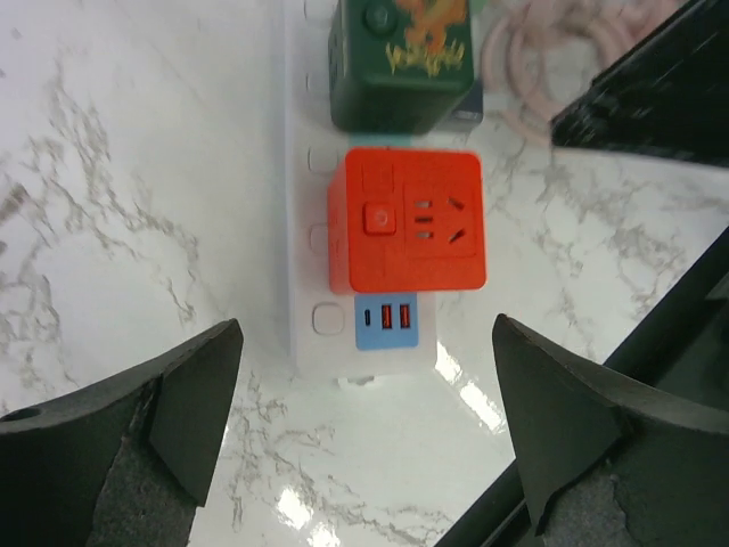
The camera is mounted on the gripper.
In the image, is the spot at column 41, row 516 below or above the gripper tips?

below

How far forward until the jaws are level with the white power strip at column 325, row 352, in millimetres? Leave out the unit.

34

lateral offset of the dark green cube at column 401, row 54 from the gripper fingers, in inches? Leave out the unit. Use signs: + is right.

+0.6

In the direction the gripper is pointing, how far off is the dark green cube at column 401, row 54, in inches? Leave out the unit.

4.3

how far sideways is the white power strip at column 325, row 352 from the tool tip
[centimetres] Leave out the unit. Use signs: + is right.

-2.2

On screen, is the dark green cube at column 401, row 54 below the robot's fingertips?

no

